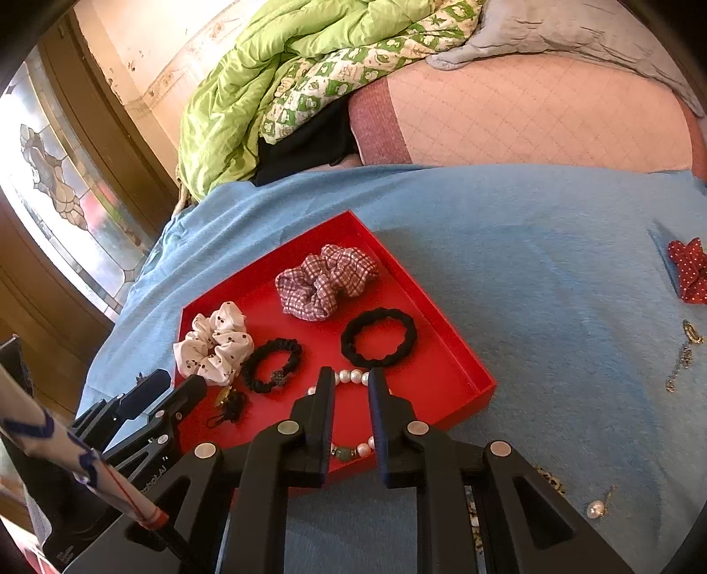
### As seen in the photo, which lies farther from the camera: the surface at (251, 314) or the surface at (239, 470)? Return JSON.
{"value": "surface at (251, 314)"}

### Quick one: depth of the surface at (536, 312) (cm)? Return JSON.
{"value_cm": 17.1}

### Which is farther from the spot the photo was taken from, the surface at (476, 246) or the surface at (467, 438)? Return JSON.
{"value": "surface at (476, 246)"}

### How much distance separates the camera from the surface at (169, 138) (cm)? Return JSON.
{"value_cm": 79.1}

### What depth does the camera see the surface at (314, 370) at (cm)? Return JSON.
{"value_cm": 21.2}

### Measure the straight-line distance from the surface at (251, 314) to the surface at (239, 470). Give it in cm. Return JSON.
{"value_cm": 23.7}

### How much distance lies between the surface at (314, 370) and the surface at (536, 312), point to point (cm)? Return JSON.
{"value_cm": 18.2}

